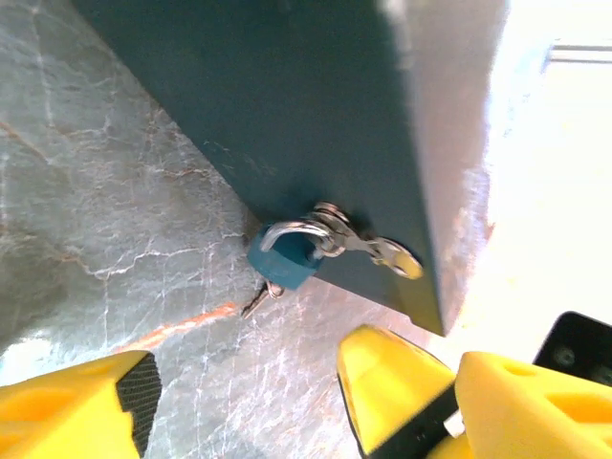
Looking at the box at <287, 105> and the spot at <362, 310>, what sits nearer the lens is the box at <287, 105>.
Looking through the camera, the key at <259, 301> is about seven inches away.
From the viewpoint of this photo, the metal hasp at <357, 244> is four inches away.
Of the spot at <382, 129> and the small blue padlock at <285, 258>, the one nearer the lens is the spot at <382, 129>.
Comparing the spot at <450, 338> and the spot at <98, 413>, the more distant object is the spot at <450, 338>.
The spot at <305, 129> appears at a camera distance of three inches.
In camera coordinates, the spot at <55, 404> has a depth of three inches.
